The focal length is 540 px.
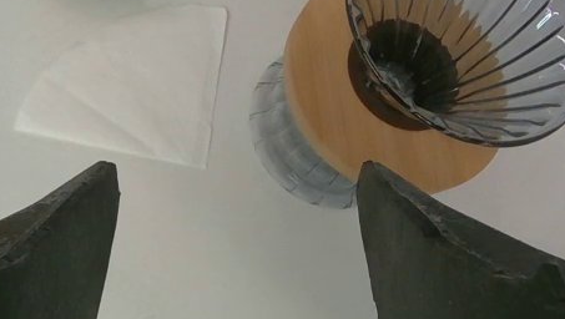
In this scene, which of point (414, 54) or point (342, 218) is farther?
point (342, 218)

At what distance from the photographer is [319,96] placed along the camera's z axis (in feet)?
0.834

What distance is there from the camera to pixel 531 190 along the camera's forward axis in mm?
409

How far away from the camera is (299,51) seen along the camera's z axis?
259 mm

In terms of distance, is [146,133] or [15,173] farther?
[146,133]

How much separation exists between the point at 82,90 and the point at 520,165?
1.036 ft

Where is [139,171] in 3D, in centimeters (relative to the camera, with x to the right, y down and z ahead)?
(-8.8, 0.7, 32.5)

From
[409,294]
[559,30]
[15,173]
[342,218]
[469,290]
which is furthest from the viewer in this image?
[342,218]

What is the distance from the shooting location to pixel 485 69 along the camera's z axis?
268 mm

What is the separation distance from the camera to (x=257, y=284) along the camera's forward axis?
33.0cm

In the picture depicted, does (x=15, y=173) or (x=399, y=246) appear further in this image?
(x=15, y=173)

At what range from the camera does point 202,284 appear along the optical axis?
32.0 cm

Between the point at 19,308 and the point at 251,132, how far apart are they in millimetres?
276

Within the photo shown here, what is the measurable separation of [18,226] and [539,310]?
0.267 ft

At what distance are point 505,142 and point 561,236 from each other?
240mm

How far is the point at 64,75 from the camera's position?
325 mm

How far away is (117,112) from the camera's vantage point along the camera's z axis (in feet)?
1.083

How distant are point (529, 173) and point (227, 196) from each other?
0.752ft

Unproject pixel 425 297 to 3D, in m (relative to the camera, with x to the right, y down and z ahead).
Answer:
(0.025, 0.024, 0.100)

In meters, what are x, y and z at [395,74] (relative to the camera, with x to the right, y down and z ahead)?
(0.060, -0.046, 0.290)

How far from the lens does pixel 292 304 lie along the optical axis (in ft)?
1.095

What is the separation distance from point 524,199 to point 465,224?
1.098 feet

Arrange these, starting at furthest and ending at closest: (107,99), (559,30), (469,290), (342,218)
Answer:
(342,218) → (107,99) → (559,30) → (469,290)
